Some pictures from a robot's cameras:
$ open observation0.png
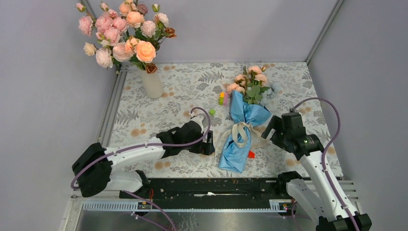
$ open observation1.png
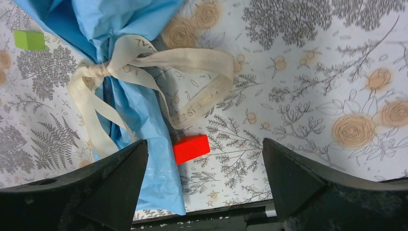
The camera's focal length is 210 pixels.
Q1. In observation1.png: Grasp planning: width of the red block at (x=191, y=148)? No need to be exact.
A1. Roughly 30 mm.

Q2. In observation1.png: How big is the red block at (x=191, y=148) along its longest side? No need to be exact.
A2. Roughly 48 mm.

